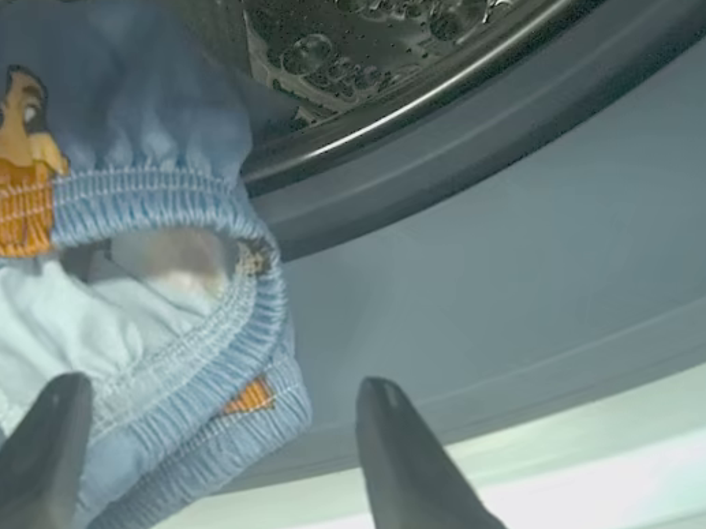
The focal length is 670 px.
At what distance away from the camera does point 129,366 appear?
0.441 ft

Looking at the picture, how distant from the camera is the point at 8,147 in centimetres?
13.7

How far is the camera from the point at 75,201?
132mm

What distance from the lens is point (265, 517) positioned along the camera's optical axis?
0.225m

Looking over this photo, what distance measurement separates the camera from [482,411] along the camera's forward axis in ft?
0.488

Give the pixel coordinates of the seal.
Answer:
(669,201)

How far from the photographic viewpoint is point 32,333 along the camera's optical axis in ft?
0.425

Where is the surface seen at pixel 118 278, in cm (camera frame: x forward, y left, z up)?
(13.9, 5.1, -0.3)

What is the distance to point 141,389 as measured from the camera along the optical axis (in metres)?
0.134

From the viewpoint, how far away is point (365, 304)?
16.9 centimetres

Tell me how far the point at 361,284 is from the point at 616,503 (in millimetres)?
106

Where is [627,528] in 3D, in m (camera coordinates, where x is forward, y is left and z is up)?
(0.207, -0.081, -0.079)
